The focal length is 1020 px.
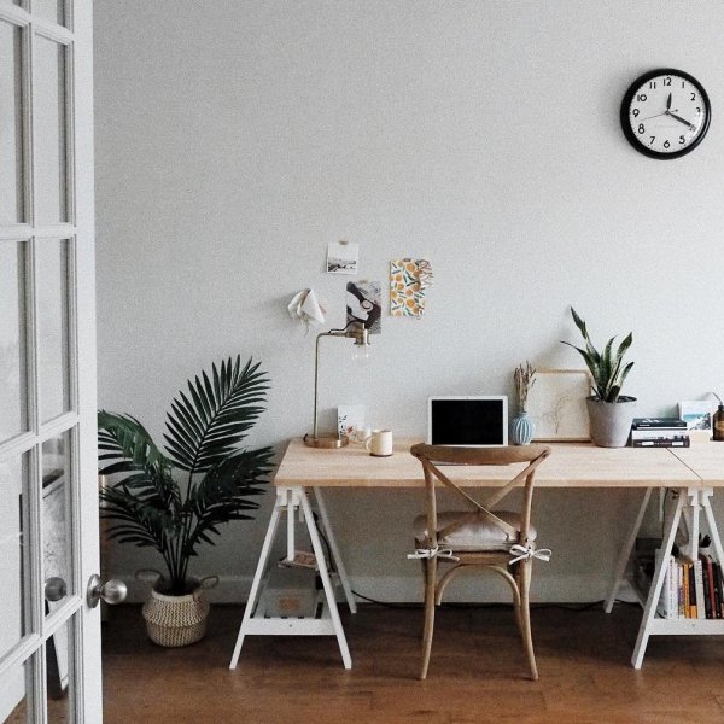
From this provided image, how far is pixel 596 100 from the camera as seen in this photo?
3826 millimetres

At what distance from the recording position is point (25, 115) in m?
1.47

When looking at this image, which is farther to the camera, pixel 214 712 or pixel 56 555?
pixel 214 712

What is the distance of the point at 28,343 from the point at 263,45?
2.57 meters

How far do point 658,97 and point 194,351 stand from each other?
1.98 m

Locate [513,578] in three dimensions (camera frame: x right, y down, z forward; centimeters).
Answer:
(50, 72, 338)

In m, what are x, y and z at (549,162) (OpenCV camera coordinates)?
(0.71, -0.75, 3.86)

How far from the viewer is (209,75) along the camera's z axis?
381cm

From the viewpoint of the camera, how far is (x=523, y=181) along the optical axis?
3861 millimetres

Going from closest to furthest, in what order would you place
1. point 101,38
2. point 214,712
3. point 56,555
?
point 56,555 → point 214,712 → point 101,38

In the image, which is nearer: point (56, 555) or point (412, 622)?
point (56, 555)

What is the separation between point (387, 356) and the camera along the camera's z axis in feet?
12.9

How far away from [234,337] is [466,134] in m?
1.16

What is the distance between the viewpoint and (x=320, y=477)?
11.1ft

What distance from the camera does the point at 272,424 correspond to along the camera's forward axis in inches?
156

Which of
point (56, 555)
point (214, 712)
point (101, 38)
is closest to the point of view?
point (56, 555)

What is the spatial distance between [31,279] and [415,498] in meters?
2.71

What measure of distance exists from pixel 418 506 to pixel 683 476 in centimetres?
108

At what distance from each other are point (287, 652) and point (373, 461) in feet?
2.41

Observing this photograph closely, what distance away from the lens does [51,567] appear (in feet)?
5.22

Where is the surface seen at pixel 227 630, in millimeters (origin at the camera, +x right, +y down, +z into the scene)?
(-499, 996, 3799)

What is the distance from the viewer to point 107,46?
3793 mm

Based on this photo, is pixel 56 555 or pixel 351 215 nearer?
pixel 56 555
